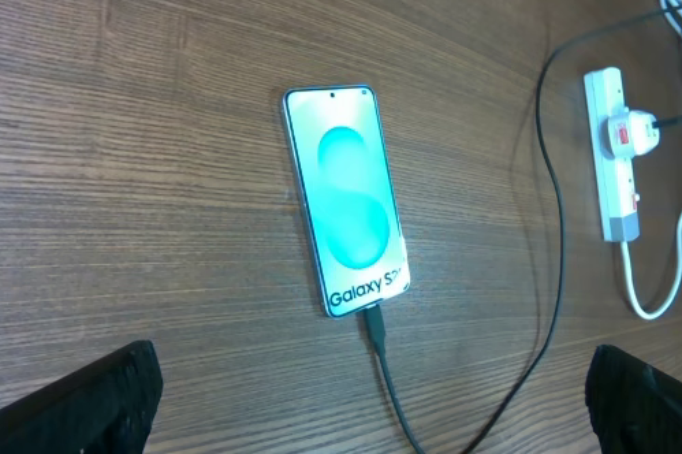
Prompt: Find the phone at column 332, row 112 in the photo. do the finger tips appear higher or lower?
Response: lower

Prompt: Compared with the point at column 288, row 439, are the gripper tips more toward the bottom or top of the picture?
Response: top

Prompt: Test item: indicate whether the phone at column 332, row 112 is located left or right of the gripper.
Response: left

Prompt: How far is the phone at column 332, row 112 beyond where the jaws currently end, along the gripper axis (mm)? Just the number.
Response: 212

